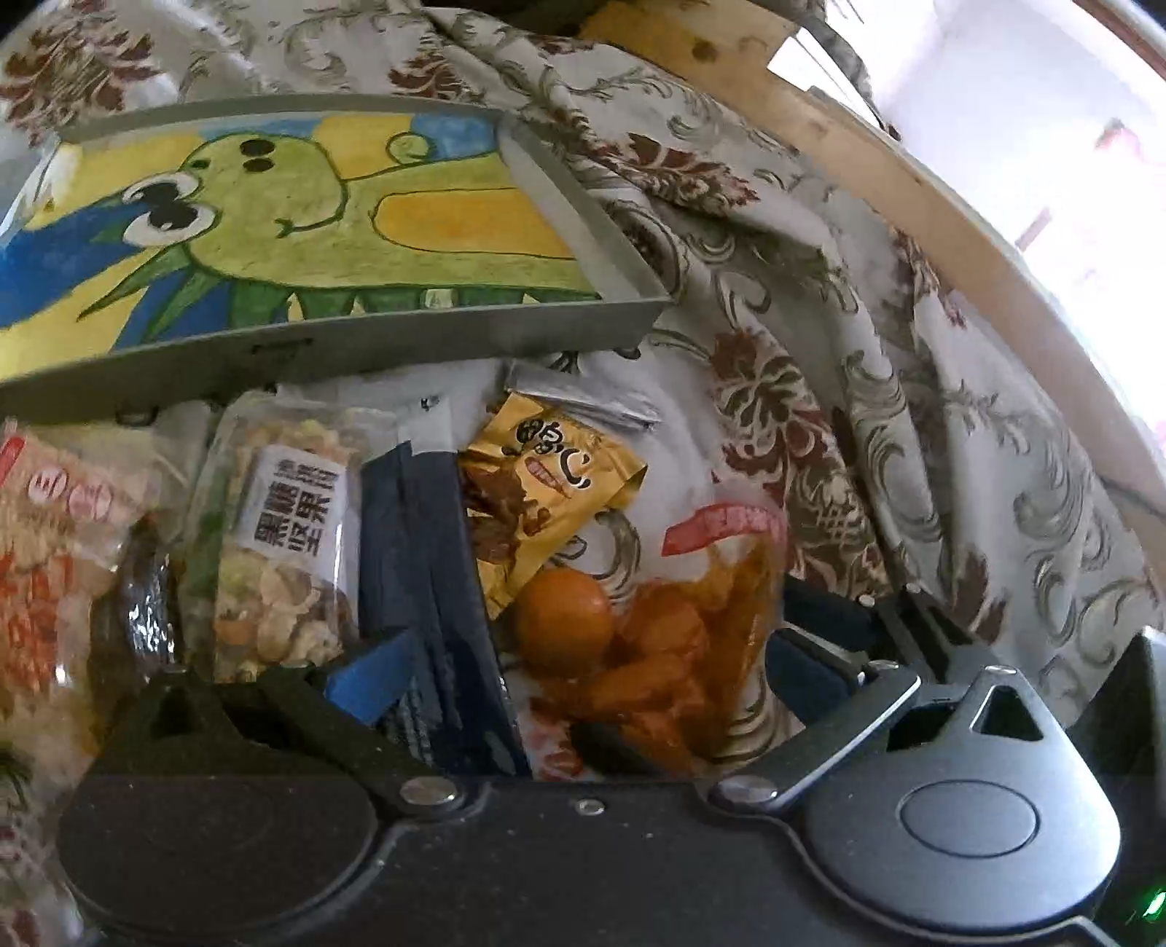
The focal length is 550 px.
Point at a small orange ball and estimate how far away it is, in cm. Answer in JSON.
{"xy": [565, 623], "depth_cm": 16.9}
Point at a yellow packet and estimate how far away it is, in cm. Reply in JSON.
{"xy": [540, 471], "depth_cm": 19.9}
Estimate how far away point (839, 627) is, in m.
0.191
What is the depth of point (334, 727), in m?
0.071
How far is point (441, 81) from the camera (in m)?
0.368
